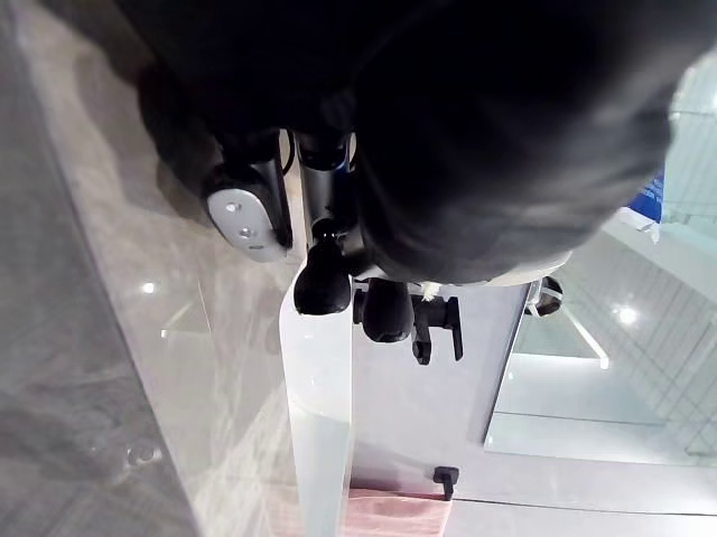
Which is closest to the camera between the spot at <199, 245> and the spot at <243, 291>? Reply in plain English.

The spot at <199, 245> is the nearer one.

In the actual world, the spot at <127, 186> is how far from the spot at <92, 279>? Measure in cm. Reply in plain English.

That's roughly 2.3 centimeters.

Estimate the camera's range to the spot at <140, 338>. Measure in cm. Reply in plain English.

It's about 9.5 centimeters away.

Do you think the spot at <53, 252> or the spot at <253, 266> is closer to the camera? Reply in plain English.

The spot at <53, 252> is in front.

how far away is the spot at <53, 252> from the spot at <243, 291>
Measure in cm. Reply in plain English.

Around 7.1 centimeters, point to point.

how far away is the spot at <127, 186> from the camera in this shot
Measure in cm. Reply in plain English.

Looks like 8.3 centimeters.

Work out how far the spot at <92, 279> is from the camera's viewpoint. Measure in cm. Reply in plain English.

Estimated at 8.0 centimeters.

